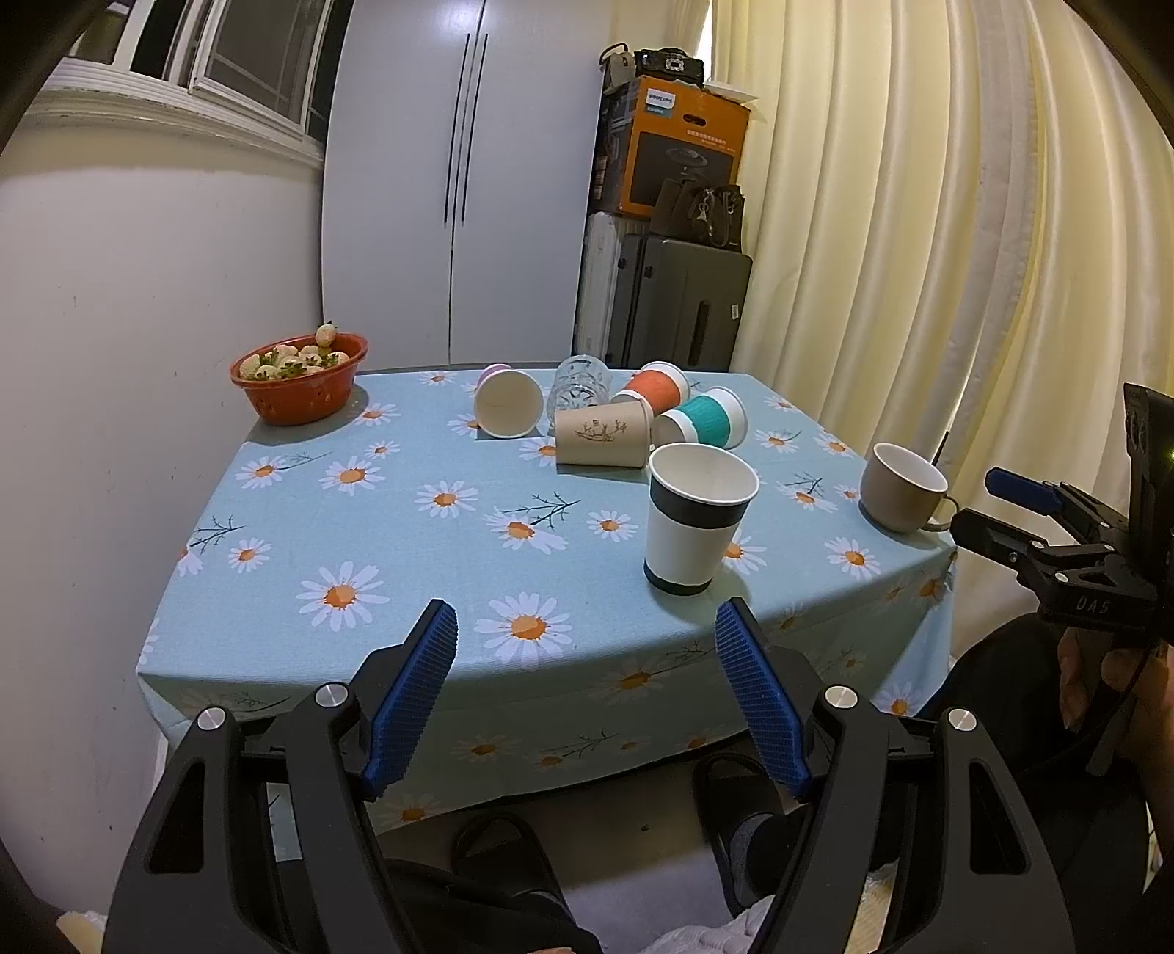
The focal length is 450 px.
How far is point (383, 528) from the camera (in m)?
0.341
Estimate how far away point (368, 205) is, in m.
1.265
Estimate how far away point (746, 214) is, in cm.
130.0
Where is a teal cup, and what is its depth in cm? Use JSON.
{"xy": [711, 419], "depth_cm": 46.6}
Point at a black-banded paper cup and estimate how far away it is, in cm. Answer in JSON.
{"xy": [703, 481], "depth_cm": 30.6}
